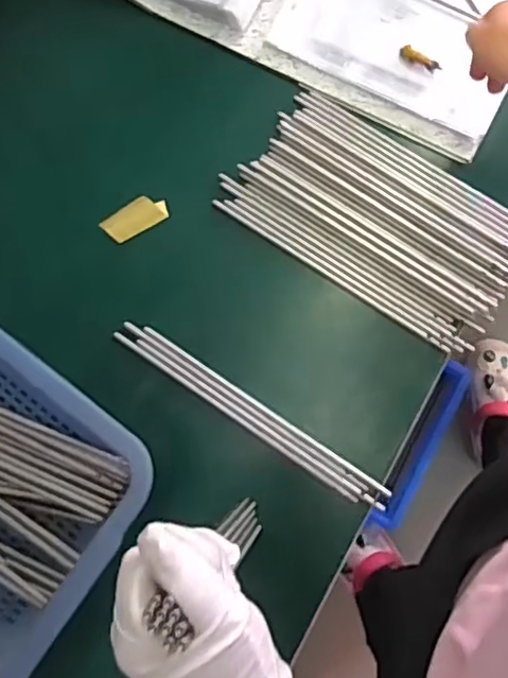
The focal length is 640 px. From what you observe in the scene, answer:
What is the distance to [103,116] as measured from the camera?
685mm

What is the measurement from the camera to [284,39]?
1.922 ft

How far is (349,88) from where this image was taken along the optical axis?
0.581m

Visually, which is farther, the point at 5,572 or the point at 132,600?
the point at 5,572

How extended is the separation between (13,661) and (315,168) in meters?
0.430

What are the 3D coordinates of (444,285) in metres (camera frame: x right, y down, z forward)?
(0.169, -0.048, 0.552)

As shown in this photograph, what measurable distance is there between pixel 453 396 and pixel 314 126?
2.259ft

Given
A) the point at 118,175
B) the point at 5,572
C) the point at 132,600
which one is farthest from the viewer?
the point at 118,175

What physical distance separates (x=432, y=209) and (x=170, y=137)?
31.0 cm

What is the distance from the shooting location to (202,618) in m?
0.335

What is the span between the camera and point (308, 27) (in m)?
0.581

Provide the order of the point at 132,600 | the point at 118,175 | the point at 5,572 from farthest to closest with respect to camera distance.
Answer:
the point at 118,175 → the point at 5,572 → the point at 132,600

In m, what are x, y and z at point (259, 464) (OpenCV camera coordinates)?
(0.009, 0.097, 0.577)

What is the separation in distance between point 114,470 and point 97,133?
1.138ft

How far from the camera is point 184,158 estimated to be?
705 millimetres

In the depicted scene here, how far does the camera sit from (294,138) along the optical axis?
58.6cm

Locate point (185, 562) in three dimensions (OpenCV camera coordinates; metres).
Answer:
(-0.028, 0.098, 0.336)

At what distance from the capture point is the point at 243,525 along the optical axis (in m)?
0.566

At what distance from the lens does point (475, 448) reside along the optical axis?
3.681ft

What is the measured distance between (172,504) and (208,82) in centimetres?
43.3

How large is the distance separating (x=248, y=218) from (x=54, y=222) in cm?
21.0

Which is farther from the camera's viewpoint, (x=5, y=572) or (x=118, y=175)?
(x=118, y=175)
